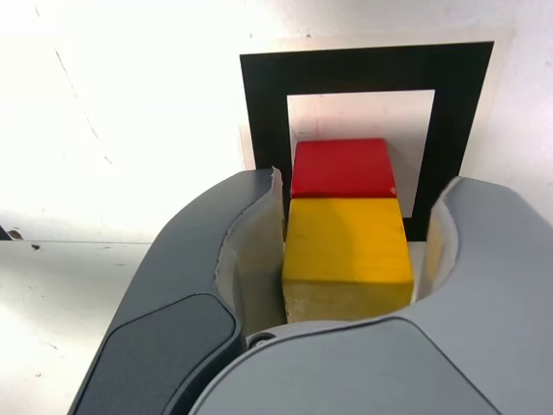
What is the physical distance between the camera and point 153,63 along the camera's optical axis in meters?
0.158

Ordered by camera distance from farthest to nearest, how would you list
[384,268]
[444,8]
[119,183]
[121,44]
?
[119,183]
[121,44]
[444,8]
[384,268]

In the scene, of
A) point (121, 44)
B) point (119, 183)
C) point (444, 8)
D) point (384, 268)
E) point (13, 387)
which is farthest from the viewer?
point (13, 387)

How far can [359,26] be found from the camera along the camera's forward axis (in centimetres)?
14.1

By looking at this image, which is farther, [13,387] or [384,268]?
[13,387]

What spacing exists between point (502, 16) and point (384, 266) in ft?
0.330

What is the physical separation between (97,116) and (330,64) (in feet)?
0.362

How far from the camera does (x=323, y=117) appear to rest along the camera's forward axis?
0.545 ft

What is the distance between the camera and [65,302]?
0.286 m

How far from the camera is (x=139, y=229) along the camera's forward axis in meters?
0.225

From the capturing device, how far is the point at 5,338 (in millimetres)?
337

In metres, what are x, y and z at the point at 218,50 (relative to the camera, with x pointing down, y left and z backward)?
(-0.063, 0.024, -0.152)

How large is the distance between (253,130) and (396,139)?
0.213 feet

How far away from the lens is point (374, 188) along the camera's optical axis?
142 millimetres

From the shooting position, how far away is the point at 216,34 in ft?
0.485

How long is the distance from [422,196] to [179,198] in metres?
0.127

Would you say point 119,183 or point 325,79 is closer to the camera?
point 325,79

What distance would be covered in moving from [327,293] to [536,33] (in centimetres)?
12.1

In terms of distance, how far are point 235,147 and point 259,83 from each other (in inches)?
1.35

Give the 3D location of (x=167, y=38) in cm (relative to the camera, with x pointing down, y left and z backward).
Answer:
(-6.8, 4.4, -15.1)

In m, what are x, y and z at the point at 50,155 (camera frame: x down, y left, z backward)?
(-0.027, 0.118, -0.196)

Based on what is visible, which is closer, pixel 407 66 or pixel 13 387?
pixel 407 66

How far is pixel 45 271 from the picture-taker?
26.3cm
